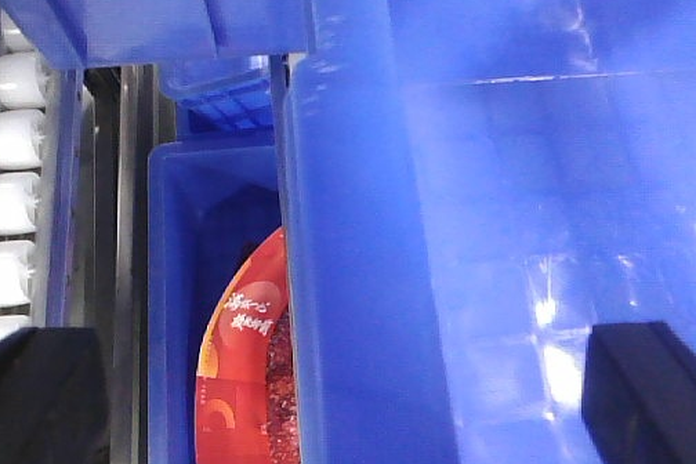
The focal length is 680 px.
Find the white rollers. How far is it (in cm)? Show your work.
Location: (15, 147)
Edge pixels: (15, 111), (15, 170)
Span in the image = 170 − 111 = 59 px
Actual span ≈ 3.1 cm
Distance = focal length × actual span / span in the image = 680 × 3.1 / 59 = 35.7 cm
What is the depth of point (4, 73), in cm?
36.1
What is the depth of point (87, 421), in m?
0.11
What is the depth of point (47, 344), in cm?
10.3
